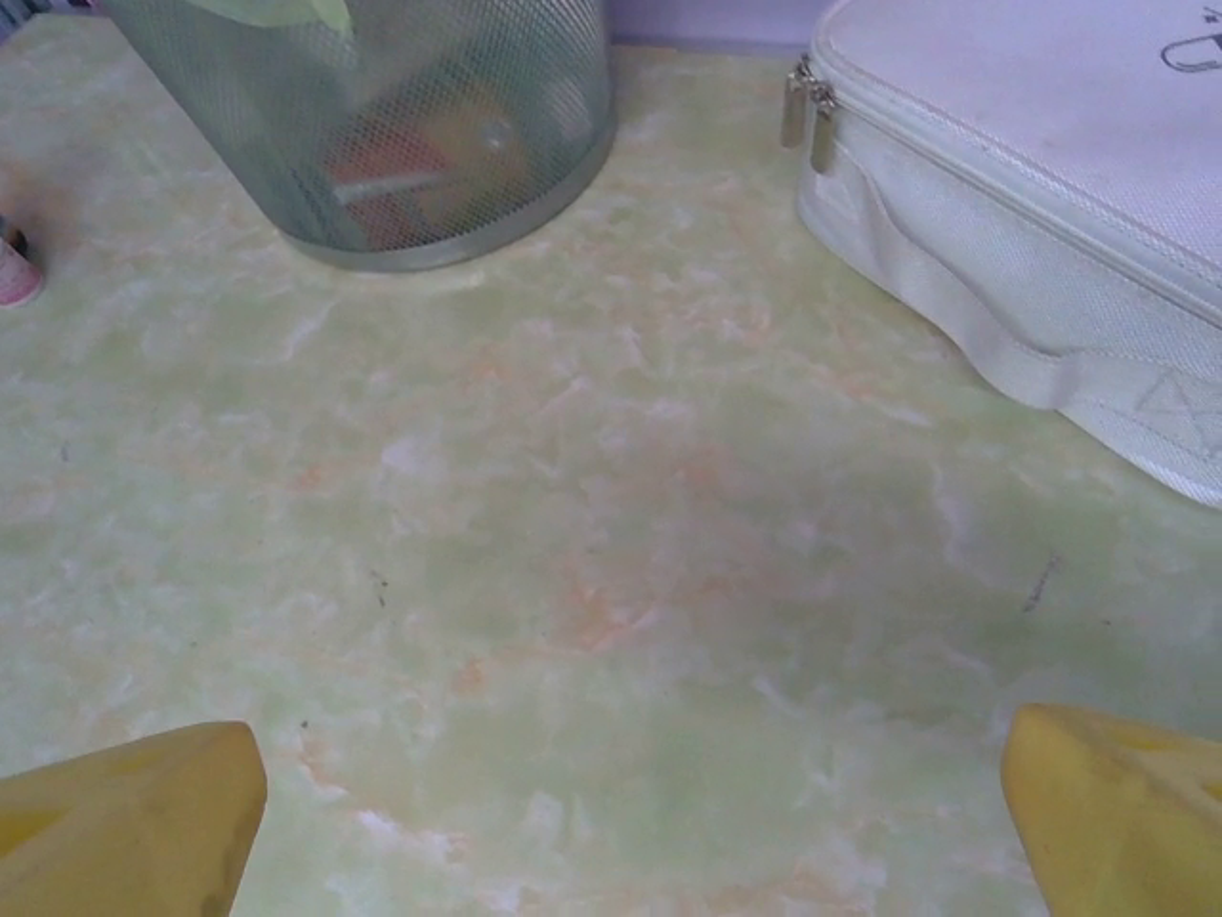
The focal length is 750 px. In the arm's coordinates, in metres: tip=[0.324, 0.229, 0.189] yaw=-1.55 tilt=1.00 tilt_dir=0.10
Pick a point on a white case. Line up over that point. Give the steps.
White case: at (1032, 211)
Spot straight below the gripper: (699, 856)
Error right in the picture ≈ 0.129 m
Error up in the picture ≈ 0.181 m
Picture right, in the arm's axes = (cos(yaw), sin(yaw)) = (cos(-1.55), sin(-1.55)) = (0.021, -1.000)
Picture up, in the arm's axes = (-sin(yaw), cos(yaw)) = (1.000, 0.021)
Move = error right * picture right + error up * picture up = 0.129 * (0.021, -1.000) + 0.181 * (1.000, 0.021) = (0.184, -0.125) m
Goal = tip + move = (0.324, 0.229) + (0.184, -0.125) = (0.508, 0.104) m
Length of the move = sqrt(0.184^2 + (-0.125)^2) = 0.222 m
Lined up to begin with (within 0.02 m)? 0.222 >= 0.02, so no
